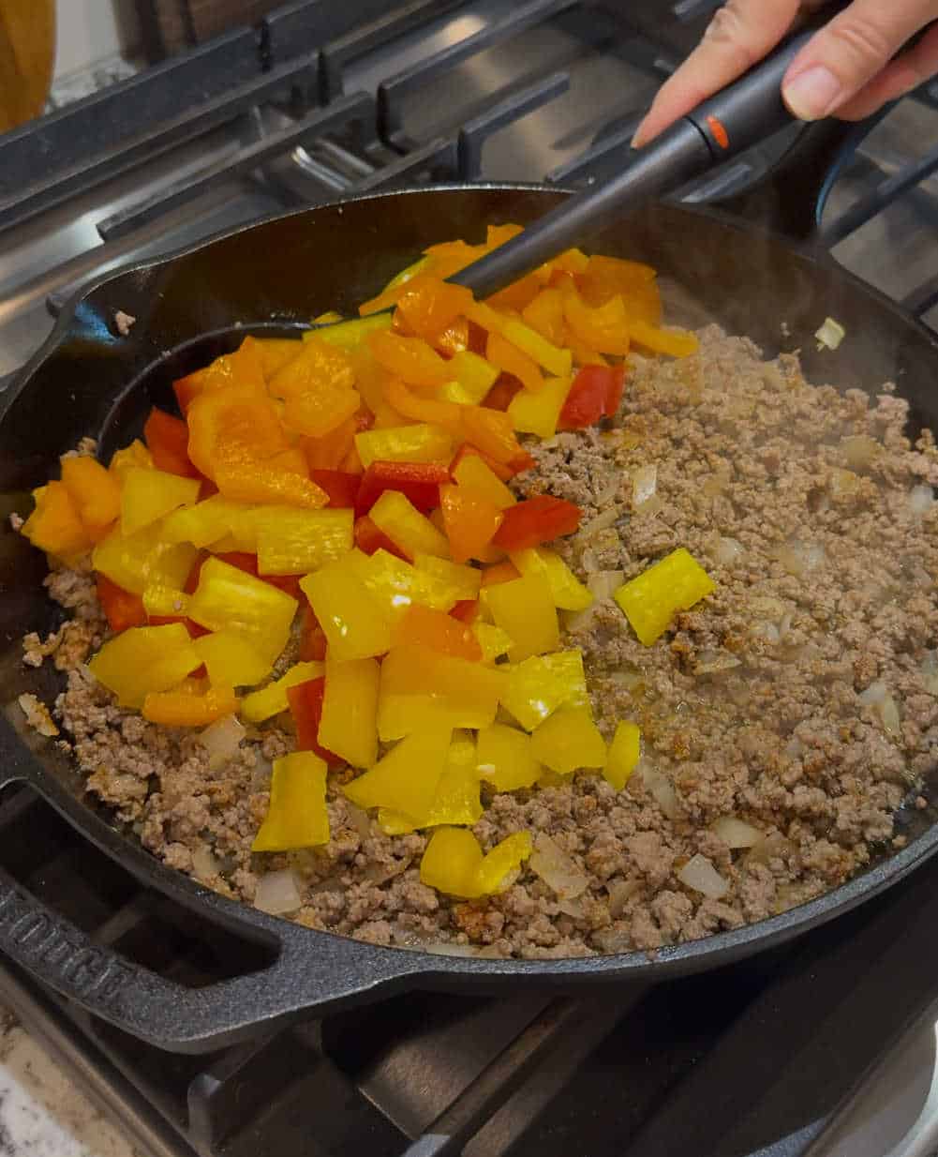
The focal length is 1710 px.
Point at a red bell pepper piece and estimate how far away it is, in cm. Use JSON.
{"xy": [403, 481], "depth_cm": 55.9}
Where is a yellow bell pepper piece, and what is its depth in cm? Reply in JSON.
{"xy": [435, 692], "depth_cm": 51.9}
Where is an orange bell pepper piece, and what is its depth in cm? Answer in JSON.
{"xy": [436, 633], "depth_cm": 52.5}
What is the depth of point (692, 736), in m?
0.537
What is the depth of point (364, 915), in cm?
50.6
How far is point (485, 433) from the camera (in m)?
0.579
